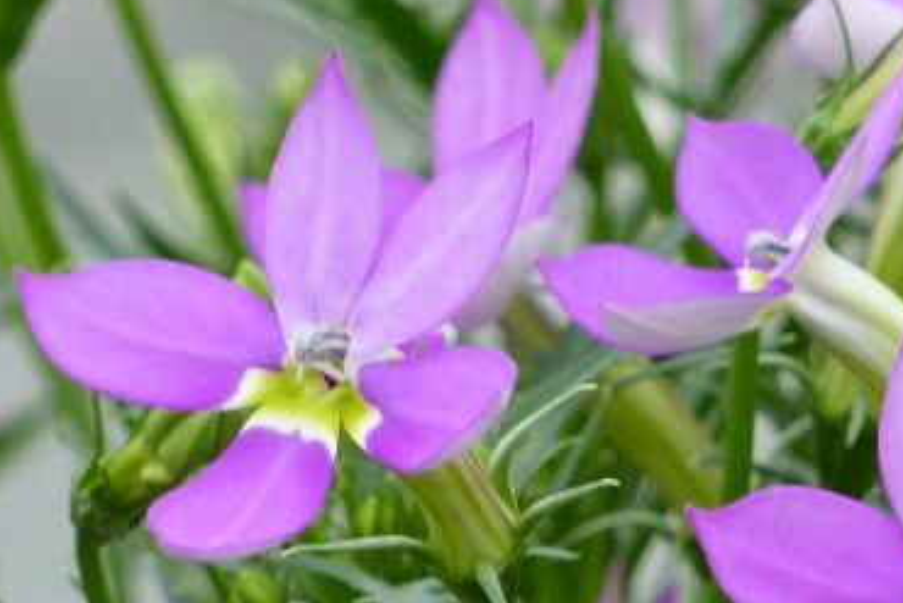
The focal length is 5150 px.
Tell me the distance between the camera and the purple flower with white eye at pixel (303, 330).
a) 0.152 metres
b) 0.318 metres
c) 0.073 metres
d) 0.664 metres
b
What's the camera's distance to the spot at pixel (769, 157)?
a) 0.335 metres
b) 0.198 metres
a
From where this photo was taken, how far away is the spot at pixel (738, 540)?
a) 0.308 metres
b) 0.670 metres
a
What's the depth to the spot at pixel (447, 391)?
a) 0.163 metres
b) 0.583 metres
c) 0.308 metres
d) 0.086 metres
c
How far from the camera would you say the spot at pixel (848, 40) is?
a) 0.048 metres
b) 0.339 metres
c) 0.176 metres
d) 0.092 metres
b
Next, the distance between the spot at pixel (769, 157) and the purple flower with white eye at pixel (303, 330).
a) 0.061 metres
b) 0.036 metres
b
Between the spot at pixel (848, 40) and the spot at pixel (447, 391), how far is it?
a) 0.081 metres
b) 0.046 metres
b
